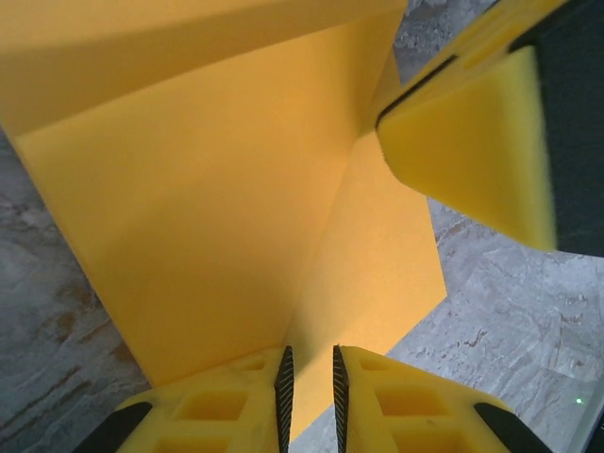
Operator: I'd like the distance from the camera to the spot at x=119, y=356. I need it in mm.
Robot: about 72 millimeters
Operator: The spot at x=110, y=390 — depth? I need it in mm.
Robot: about 72 millimeters
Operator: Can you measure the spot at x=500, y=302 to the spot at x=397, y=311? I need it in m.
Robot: about 0.069 meters
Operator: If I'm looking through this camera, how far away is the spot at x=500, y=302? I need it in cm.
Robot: about 16.1 centimeters
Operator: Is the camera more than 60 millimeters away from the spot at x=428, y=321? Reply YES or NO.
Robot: YES
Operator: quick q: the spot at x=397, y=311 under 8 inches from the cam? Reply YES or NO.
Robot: YES
